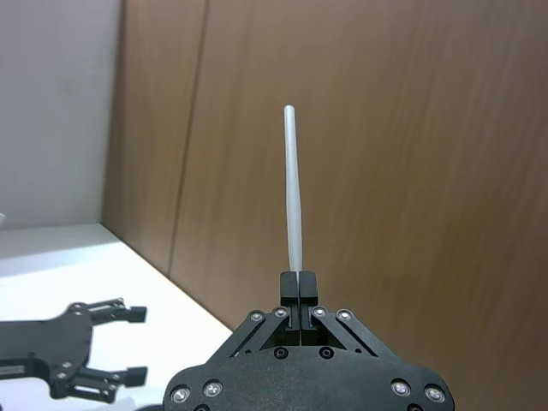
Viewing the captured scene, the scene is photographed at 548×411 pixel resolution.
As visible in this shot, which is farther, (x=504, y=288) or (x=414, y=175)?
(x=414, y=175)

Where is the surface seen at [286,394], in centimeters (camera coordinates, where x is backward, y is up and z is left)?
(-8.8, -5.0, -0.3)

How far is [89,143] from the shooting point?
843mm

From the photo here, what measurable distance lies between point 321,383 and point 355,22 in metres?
0.428

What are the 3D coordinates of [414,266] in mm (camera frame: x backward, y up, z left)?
(-379, -69, -157)

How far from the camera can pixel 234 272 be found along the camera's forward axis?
22.99 inches

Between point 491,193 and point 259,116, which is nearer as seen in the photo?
point 491,193

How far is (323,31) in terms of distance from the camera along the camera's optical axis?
440 mm

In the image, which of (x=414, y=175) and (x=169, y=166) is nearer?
(x=414, y=175)

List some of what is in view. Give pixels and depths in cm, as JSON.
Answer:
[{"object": "straw", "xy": [292, 188], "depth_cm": 18.0}]

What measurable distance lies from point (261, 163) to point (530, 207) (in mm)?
345

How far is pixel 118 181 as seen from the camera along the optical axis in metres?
0.852

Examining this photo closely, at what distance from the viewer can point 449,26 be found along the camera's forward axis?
344mm

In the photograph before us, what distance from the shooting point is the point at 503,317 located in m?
0.324

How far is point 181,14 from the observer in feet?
2.087

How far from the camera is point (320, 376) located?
0.304 feet

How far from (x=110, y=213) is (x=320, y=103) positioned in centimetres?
68.6

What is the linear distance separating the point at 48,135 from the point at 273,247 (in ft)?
2.044
